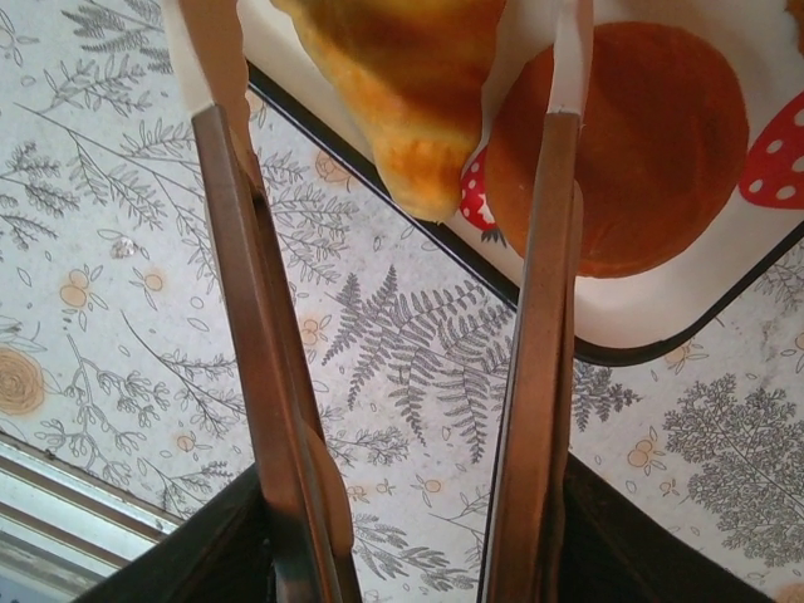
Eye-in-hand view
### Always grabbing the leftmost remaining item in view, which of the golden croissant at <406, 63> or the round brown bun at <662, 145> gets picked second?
the round brown bun

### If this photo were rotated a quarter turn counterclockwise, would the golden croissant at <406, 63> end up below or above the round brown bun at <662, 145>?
below

